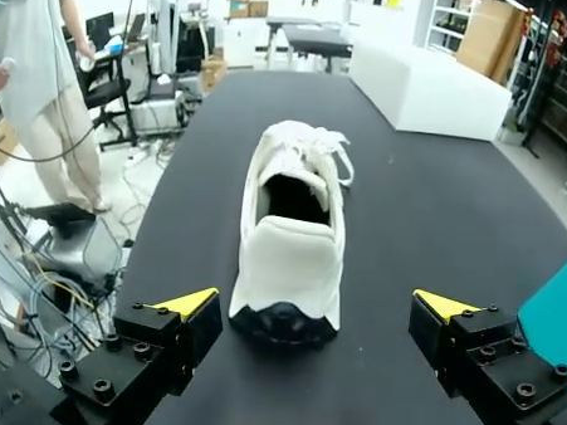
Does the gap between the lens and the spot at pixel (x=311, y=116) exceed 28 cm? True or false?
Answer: True.
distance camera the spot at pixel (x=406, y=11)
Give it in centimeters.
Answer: About 329.1 cm.
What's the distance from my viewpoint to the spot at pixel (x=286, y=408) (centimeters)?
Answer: About 15.9 cm.
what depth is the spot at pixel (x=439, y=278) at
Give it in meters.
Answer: About 0.239 m.
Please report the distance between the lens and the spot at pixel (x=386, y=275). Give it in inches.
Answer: About 9.6 in.
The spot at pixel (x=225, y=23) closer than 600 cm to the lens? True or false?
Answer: True.
